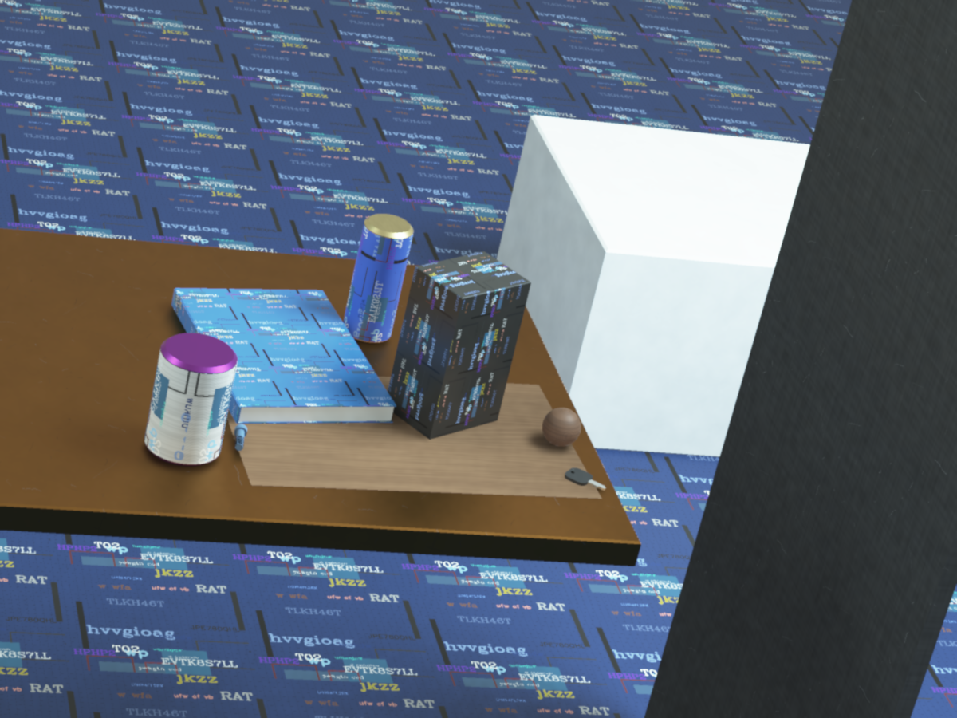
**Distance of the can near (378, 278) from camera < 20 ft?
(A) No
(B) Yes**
(B) Yes

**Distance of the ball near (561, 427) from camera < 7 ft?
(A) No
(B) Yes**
(A) No

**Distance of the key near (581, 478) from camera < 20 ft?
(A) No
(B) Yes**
(B) Yes

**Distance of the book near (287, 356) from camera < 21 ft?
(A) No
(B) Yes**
(B) Yes

